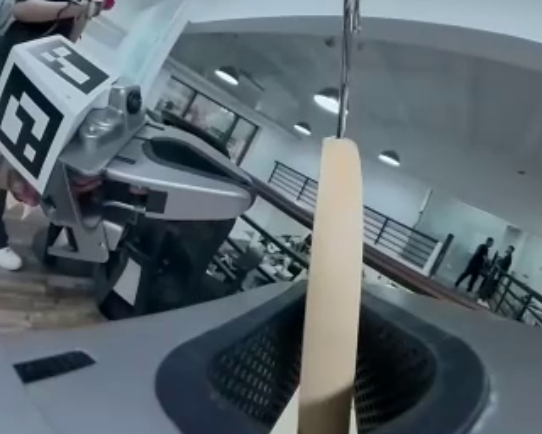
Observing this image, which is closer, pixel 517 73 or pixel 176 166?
pixel 176 166

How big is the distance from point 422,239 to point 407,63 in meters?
3.872

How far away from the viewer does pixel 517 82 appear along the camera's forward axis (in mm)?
1912

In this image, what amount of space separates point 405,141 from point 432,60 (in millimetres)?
2645

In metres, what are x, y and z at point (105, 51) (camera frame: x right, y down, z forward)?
(-2.527, -2.200, 2.996)

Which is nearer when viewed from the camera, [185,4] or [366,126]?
[185,4]

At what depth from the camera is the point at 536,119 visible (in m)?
2.216

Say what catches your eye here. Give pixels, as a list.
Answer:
- wooden hanger (329,285)

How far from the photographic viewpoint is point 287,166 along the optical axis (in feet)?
22.631

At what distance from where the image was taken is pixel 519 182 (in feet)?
11.794

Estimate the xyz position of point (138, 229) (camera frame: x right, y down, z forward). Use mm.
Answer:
(-497, 61, 954)

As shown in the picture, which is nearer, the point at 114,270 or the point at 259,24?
the point at 114,270

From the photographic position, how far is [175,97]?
5525 millimetres

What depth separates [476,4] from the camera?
71.8cm

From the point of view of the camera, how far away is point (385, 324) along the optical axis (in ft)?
0.256

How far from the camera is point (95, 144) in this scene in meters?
0.160

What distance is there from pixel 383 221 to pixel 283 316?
6.229m

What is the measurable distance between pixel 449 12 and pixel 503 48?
342 millimetres
